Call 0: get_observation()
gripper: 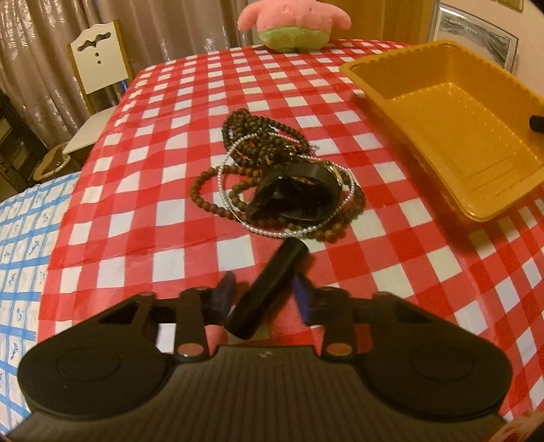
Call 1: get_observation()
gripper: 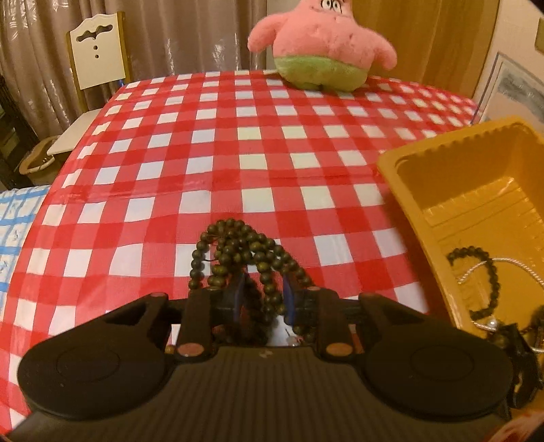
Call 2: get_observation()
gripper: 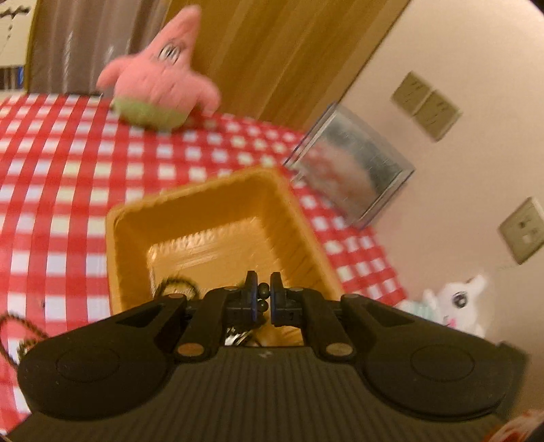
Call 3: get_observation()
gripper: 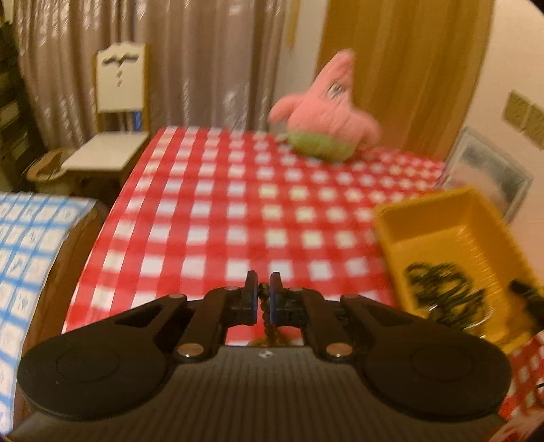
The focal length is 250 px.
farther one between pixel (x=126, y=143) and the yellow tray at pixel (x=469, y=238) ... Pixel (x=126, y=143)
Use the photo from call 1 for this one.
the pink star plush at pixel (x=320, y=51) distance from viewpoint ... 29.6 centimeters
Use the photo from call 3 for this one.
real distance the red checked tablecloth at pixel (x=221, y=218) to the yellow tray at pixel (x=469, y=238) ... 39.3 centimeters
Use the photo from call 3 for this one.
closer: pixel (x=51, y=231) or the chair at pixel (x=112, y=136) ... Pixel (x=51, y=231)
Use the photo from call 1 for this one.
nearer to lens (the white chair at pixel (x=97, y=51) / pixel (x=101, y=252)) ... Pixel (x=101, y=252)
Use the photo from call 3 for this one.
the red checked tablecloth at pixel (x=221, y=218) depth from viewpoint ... 36.6 centimeters
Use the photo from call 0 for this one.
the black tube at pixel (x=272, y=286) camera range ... 15.3 centimeters
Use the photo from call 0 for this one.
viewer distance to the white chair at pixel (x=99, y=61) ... 98.0 centimeters
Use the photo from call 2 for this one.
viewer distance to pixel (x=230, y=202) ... 31.3 centimeters
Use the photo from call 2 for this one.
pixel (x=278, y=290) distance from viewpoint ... 11.1 centimeters
